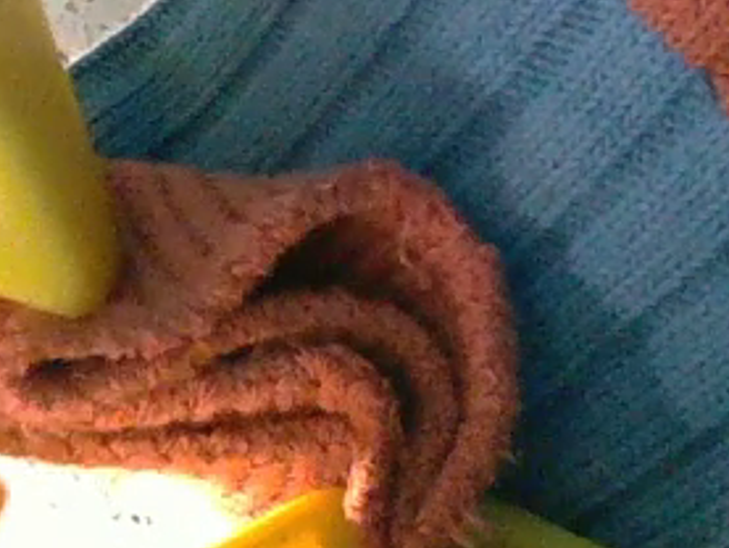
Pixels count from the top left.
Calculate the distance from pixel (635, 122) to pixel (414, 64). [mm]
22 millimetres.
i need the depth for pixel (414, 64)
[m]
0.09 metres.
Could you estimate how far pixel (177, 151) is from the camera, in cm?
11 centimetres.
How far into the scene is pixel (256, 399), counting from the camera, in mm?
84 millimetres.
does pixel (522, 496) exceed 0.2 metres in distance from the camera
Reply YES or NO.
NO.
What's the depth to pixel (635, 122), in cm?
8 centimetres.
